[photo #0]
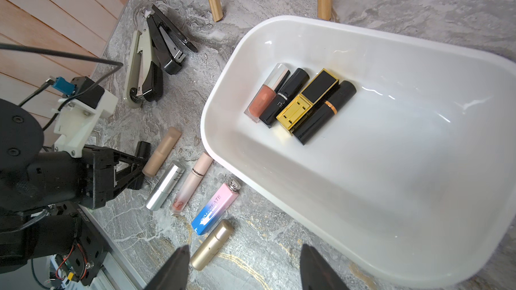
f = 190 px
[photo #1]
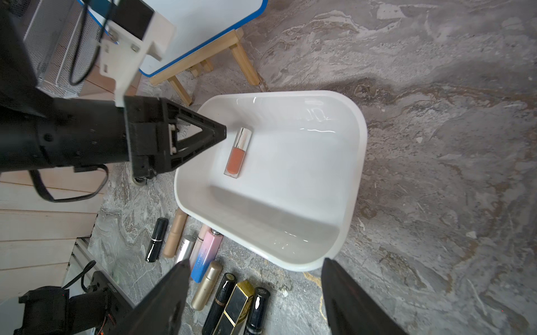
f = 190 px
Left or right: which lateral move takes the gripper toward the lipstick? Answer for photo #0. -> right
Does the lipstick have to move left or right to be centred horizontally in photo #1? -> right
